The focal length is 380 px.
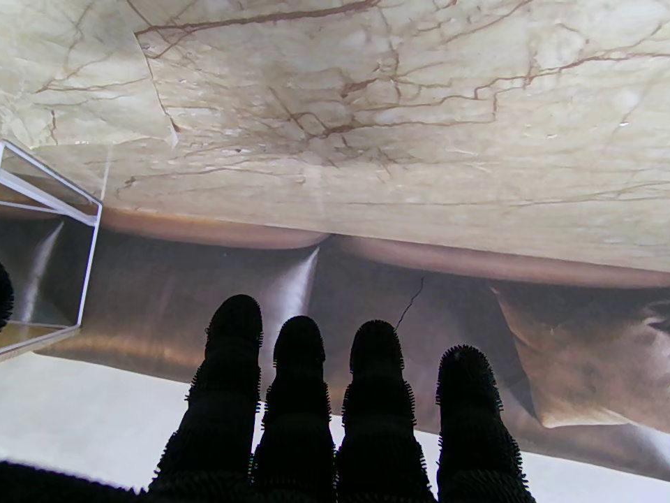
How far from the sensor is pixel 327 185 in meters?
0.290

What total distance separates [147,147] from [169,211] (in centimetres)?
25.9

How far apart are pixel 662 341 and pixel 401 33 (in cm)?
49.1

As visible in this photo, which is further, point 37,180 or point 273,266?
point 273,266

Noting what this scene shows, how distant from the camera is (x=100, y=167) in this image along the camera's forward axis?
1.044ft

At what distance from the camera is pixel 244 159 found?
0.834 ft

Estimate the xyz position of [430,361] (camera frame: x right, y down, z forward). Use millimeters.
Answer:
(110, 128, 449)

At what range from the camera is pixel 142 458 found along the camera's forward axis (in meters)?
0.428

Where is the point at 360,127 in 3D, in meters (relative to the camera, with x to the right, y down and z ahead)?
(0.012, -0.060, 0.189)

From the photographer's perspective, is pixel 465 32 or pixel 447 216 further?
pixel 447 216

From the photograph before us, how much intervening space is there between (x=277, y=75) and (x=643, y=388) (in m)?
0.498

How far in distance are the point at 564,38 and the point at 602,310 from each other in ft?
1.410

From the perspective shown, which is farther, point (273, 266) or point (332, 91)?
point (273, 266)

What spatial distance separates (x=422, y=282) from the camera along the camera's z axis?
0.476 m

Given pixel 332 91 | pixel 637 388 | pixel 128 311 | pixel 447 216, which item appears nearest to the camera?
pixel 332 91

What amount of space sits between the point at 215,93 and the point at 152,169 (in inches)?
6.59

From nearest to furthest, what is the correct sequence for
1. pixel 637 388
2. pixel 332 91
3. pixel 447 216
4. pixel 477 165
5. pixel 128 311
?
1. pixel 332 91
2. pixel 477 165
3. pixel 447 216
4. pixel 637 388
5. pixel 128 311

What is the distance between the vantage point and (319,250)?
49.5 cm

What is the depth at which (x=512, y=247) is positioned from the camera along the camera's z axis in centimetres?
43.0

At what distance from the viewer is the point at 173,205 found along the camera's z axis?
448 mm

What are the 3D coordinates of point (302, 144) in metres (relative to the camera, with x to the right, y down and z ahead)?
(-0.019, -0.060, 0.218)

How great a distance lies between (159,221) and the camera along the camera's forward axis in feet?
1.699
